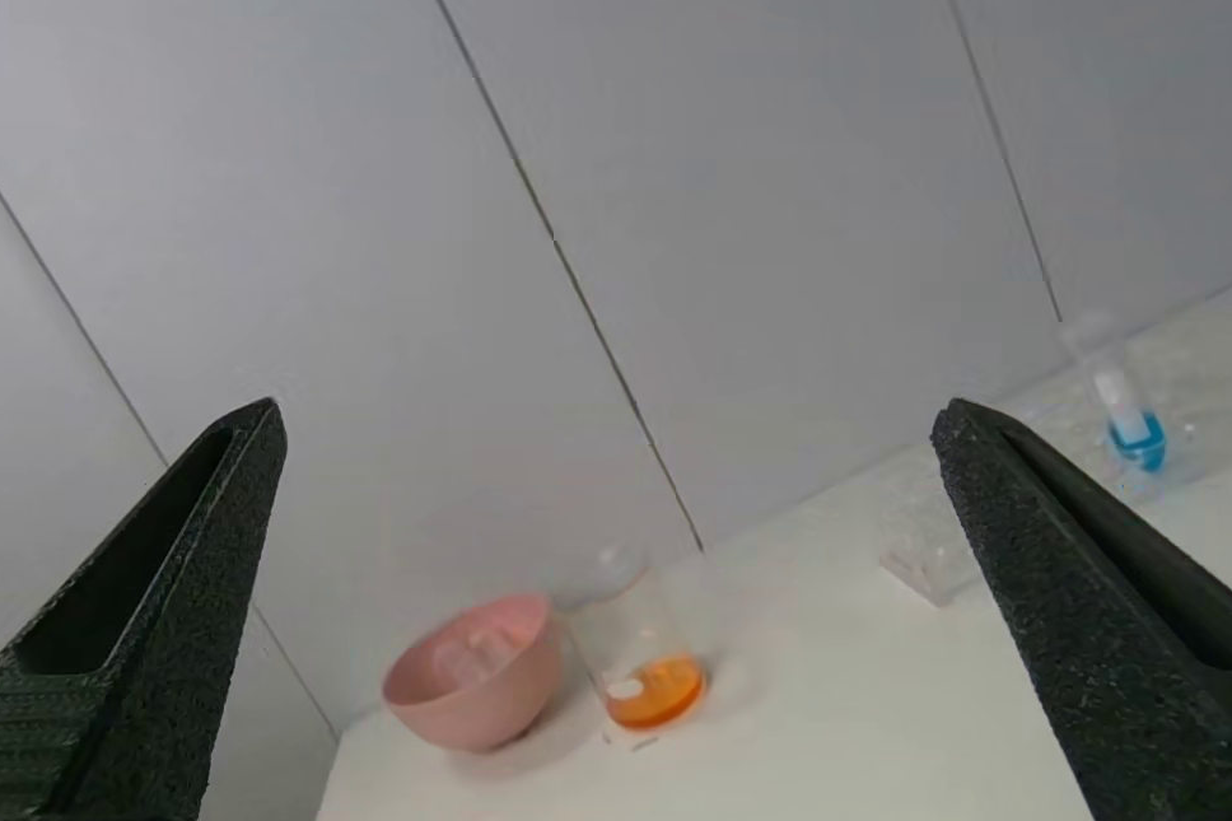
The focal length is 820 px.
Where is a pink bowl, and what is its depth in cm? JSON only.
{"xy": [466, 717], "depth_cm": 59.4}
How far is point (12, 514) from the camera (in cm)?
74.1
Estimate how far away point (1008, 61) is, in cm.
70.3
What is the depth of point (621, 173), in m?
0.70
